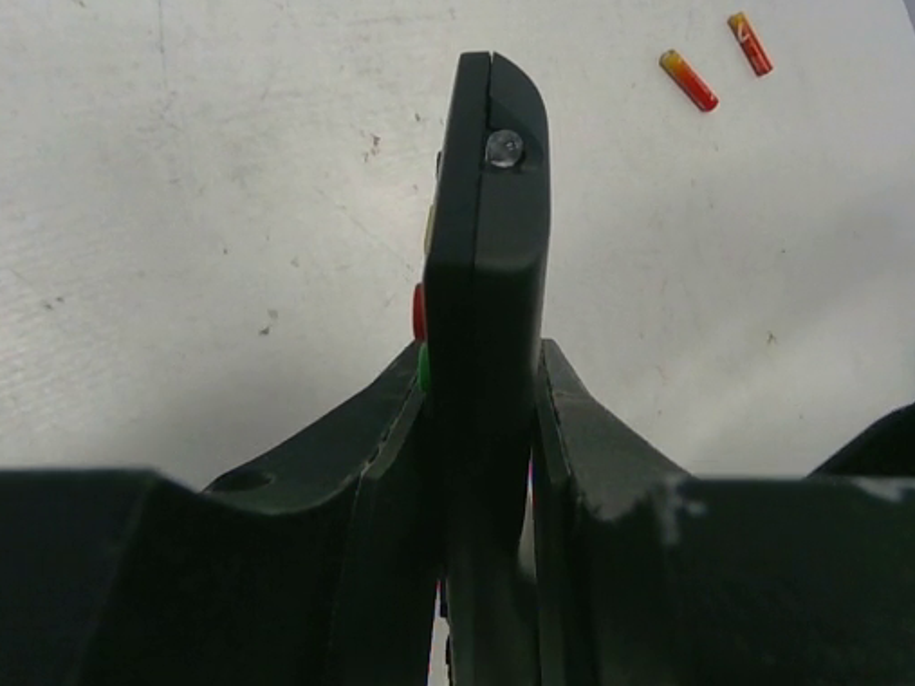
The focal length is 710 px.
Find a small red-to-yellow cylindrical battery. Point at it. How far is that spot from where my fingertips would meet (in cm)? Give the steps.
Where the fingertips would meet: at (490, 350), depth ≈ 14.9 cm
Small red-to-yellow cylindrical battery: at (672, 62), depth ≈ 39.6 cm
Forward = object depth − fingertip depth = 39.6 − 14.9 = 24.7 cm
Right of the fingertips ≈ 9.3 cm
Down from the fingertips ≈ -13.2 cm
Distance = √(forward² + right² + down²) = √(24.7² + 9.3² + (-13.2)²) = 29.5 cm
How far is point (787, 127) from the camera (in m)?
0.476
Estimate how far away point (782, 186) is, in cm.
45.6
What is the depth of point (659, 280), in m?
0.360
